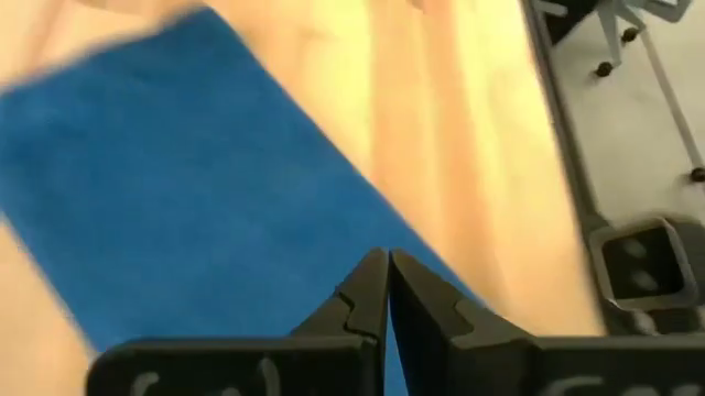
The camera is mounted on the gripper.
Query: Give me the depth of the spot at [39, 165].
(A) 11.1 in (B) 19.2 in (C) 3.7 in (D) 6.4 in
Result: (D)
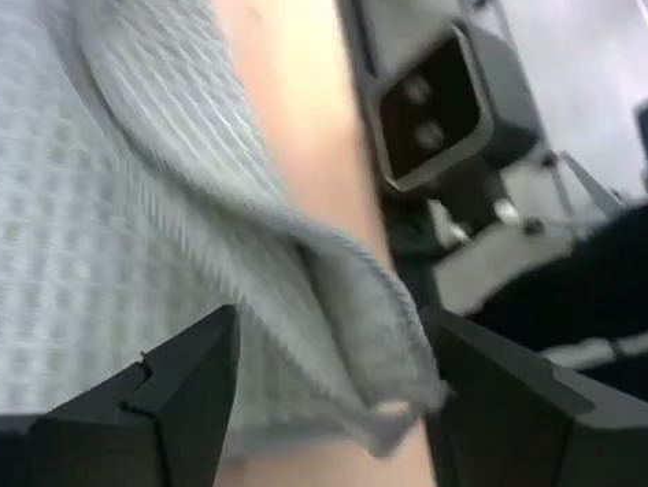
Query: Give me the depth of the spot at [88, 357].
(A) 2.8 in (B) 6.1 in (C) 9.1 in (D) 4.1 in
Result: (D)
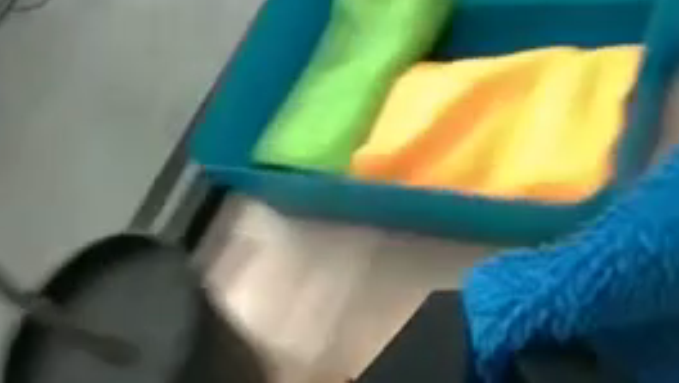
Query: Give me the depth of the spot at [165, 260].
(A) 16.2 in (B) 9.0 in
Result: (A)
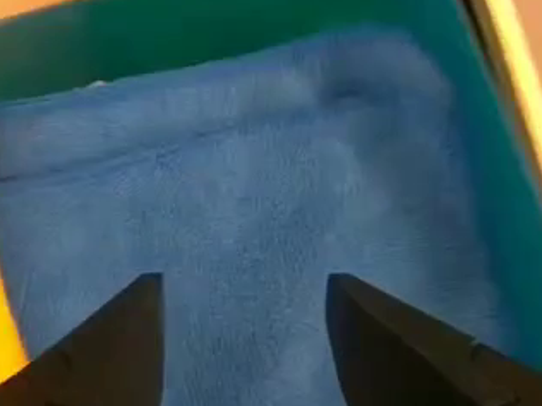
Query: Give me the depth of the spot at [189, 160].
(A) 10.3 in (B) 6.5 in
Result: (B)
